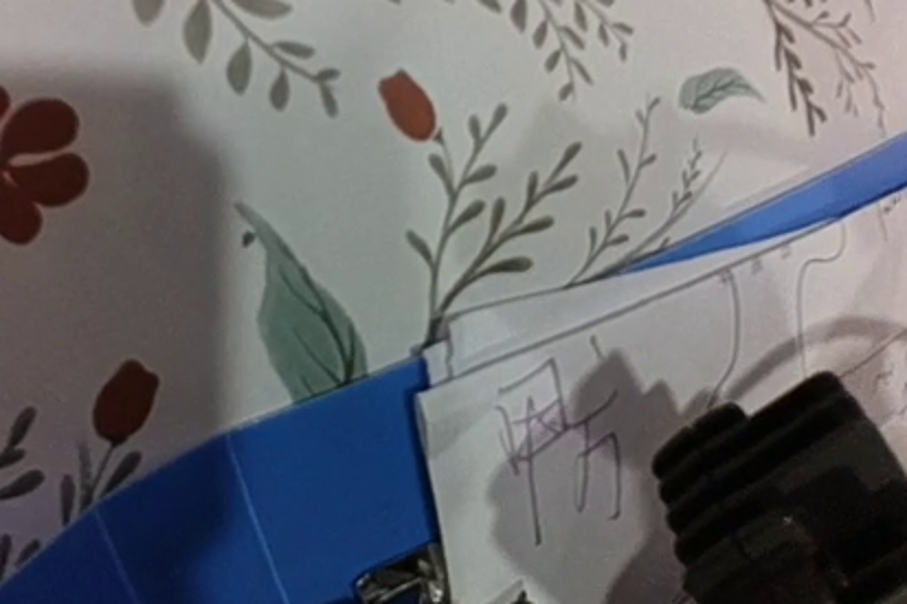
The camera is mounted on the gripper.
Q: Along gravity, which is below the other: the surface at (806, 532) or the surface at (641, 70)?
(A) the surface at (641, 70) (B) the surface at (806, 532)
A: A
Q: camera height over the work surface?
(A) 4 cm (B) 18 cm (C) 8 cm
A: C
